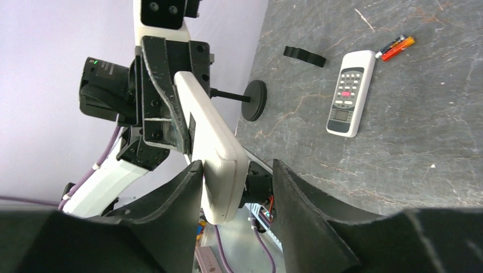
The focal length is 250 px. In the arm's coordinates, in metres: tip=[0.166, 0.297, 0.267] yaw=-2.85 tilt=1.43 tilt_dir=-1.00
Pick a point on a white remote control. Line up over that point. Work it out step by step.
White remote control: pixel (357, 60)
Spot straight below the gripper: (451, 192)
Error right in the picture ≈ -0.057 m
Error up in the picture ≈ 0.208 m
Picture right, in the arm's axes = (cos(yaw), sin(yaw)) = (cos(-2.85), sin(-2.85)) = (-0.958, -0.287)
Picture up, in the arm's axes = (-sin(yaw), cos(yaw)) = (0.287, -0.958)
Move = error right × picture right + error up × picture up = -0.057 × (-0.958, -0.287) + 0.208 × (0.287, -0.958) = (0.114, -0.183) m
Goal = tip + move = (0.166, 0.297) + (0.114, -0.183) = (0.280, 0.114) m
Distance to move = √(0.114² + (-0.183)²) = 0.216 m
Lined up before the move (within 0.02 m)? 0.216 ≥ 0.02, so no
